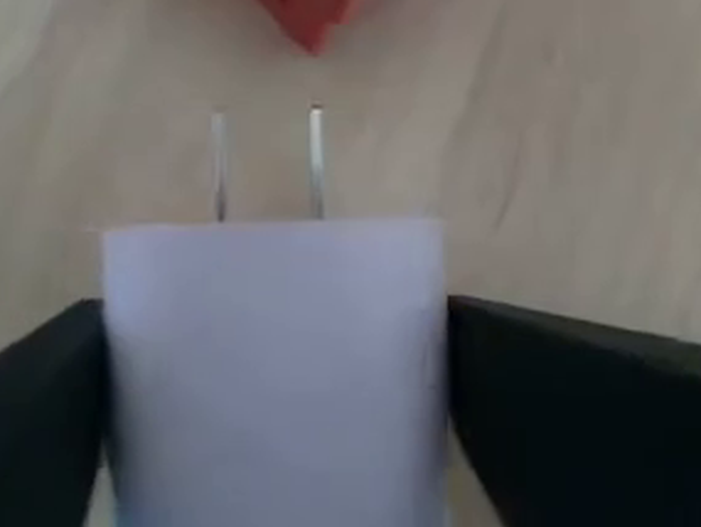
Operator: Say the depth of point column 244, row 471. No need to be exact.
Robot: 9 cm.
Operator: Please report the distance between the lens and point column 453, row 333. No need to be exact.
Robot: 10 cm.
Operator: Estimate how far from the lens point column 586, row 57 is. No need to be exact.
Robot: 13 cm.
